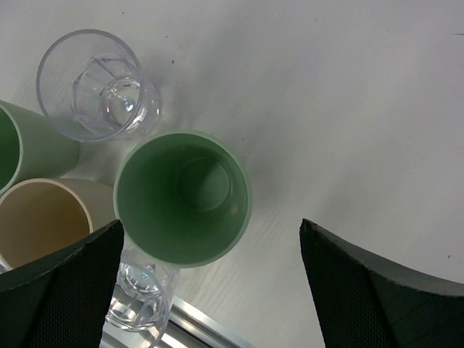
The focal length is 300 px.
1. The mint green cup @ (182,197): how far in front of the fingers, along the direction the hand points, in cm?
Approx. 11.1cm.
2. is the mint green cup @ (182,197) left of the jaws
yes
